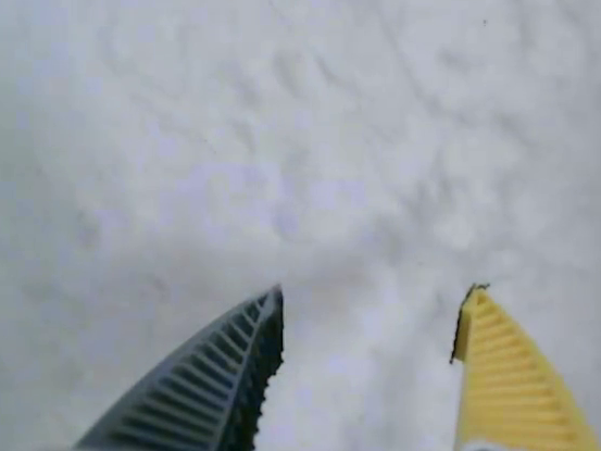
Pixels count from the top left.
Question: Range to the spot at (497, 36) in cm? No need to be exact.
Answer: 14

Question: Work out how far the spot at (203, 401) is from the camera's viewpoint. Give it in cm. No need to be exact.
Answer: 9

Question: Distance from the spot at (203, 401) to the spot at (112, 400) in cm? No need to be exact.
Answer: 9

